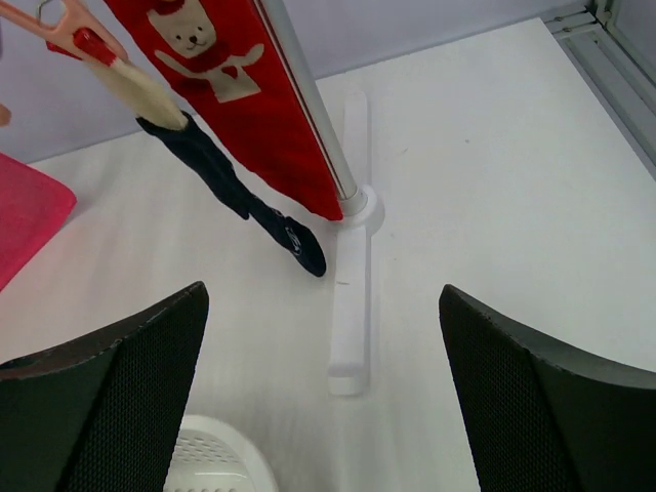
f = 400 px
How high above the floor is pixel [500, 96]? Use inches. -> It's 0.0 inches up.
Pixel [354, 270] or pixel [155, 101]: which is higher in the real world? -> It's pixel [155, 101].
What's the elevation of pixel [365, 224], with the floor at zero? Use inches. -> It's 0.8 inches up.
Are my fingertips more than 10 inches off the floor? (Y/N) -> N
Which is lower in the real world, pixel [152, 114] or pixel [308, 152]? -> Pixel [308, 152] is lower.
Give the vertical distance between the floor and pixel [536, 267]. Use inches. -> Its height is 0.0 inches.
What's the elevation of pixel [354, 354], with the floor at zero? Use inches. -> Its height is 0.8 inches.
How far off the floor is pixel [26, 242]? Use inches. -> Its height is 0.7 inches.
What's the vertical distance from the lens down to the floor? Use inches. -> It's 12.9 inches up.
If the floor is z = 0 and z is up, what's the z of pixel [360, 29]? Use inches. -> It's 1.5 inches up.
